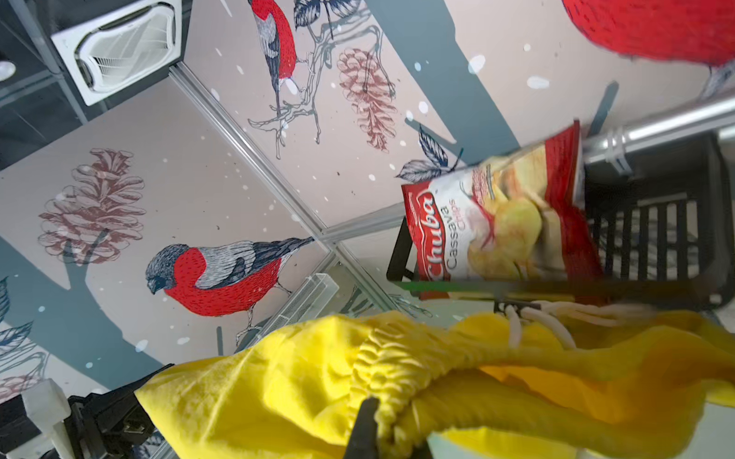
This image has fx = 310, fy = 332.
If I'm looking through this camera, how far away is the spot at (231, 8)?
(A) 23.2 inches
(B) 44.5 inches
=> A
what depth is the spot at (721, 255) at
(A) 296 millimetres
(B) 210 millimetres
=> B
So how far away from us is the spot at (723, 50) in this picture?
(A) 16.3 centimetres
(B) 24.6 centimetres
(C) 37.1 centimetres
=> B
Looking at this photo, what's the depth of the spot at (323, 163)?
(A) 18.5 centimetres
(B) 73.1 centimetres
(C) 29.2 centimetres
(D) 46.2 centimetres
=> B
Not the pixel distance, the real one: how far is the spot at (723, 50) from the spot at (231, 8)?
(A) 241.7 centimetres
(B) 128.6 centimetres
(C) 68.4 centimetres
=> C
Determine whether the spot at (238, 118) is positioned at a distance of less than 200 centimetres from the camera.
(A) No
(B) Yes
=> B
